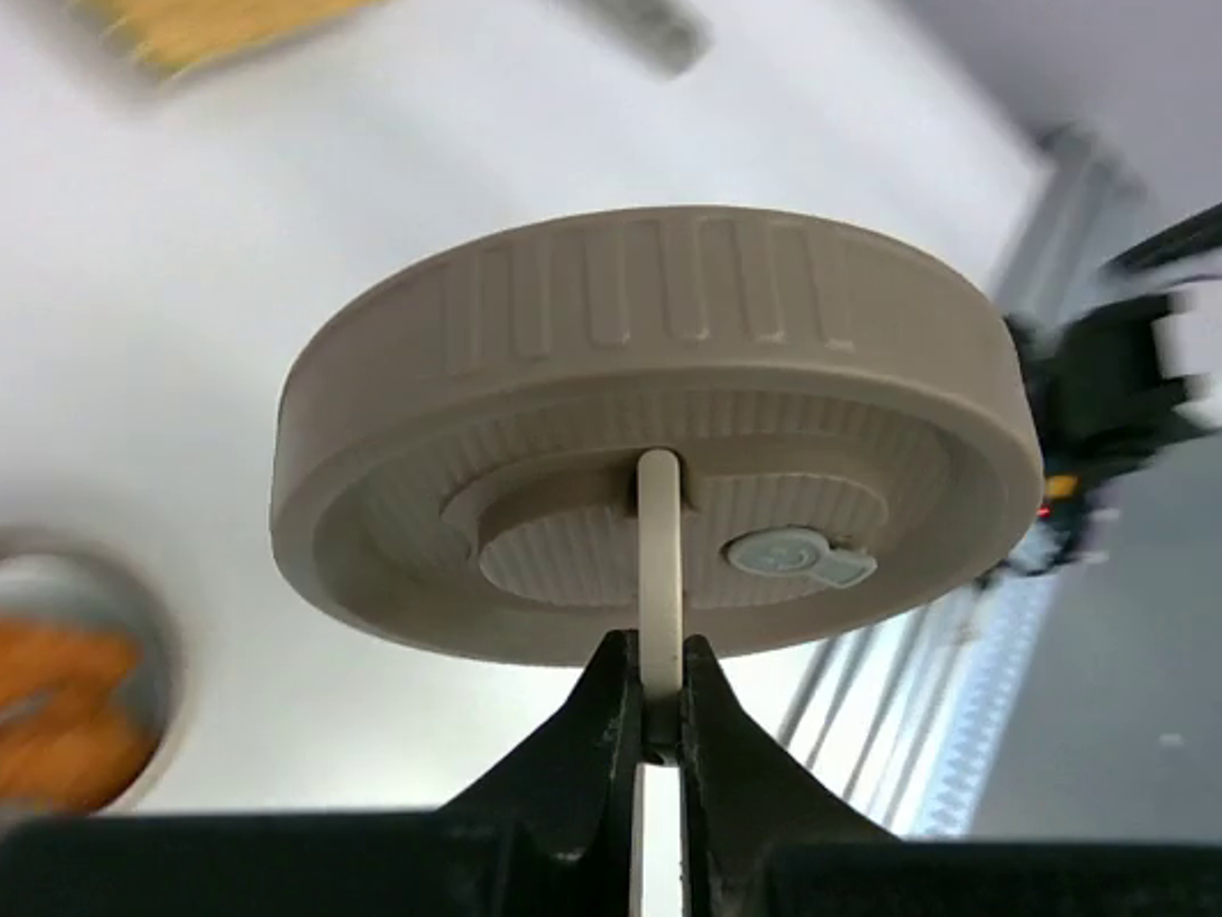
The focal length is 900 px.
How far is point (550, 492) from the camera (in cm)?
12.8
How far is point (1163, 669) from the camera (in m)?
0.635
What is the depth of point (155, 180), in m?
0.392
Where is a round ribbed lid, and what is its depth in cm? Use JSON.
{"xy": [828, 378], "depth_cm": 9.4}
